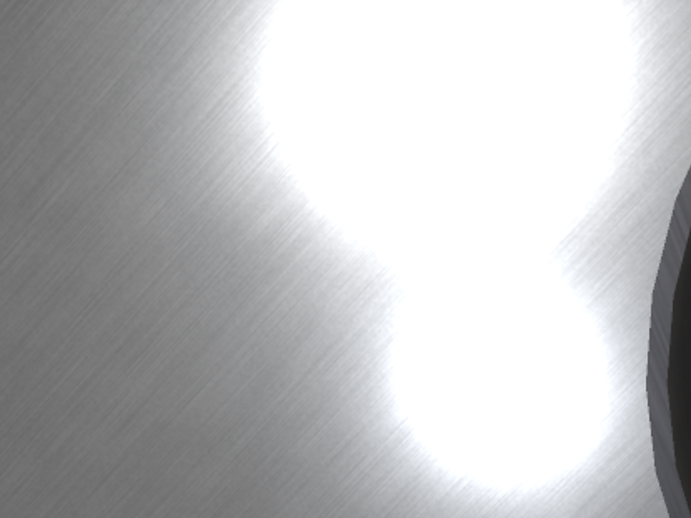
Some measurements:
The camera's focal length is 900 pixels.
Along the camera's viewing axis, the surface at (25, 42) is 15.0 cm out.
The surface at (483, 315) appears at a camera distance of 16.2 cm.
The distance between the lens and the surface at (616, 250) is 16.1 cm.
